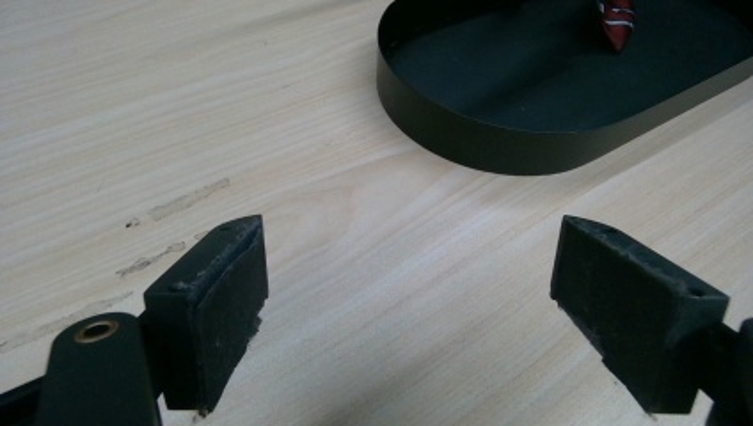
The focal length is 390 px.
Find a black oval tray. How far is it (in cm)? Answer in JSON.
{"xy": [510, 91], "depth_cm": 23.8}
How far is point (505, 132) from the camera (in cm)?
18.2
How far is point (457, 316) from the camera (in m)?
0.160
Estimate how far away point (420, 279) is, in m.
0.170
